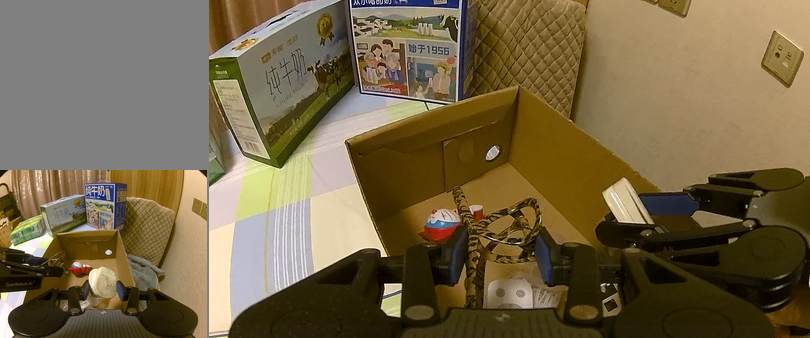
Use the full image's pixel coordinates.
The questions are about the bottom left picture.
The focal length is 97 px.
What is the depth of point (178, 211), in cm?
47.3
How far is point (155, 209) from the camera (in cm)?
46.8
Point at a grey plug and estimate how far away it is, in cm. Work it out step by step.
Location: (103, 282)
Opposite edges: (102, 266), (102, 298)
Size in the image = 298 - 266 = 32 px
Actual size ≈ 4.5 cm
Distance = focal length × actual size / size in the image = 97 × 4.5 / 32 = 13.6 cm
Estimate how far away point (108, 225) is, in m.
0.483
